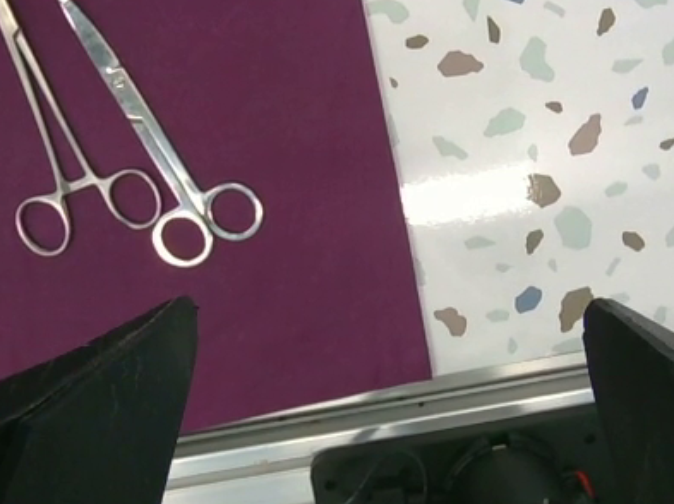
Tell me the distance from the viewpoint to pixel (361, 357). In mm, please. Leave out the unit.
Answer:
348
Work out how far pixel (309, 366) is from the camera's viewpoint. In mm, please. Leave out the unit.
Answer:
348
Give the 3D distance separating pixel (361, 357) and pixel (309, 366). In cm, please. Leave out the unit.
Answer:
2.7
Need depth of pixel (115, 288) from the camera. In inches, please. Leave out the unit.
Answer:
13.2
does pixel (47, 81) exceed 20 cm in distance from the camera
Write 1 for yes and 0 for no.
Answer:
1
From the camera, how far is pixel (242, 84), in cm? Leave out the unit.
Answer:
31.0
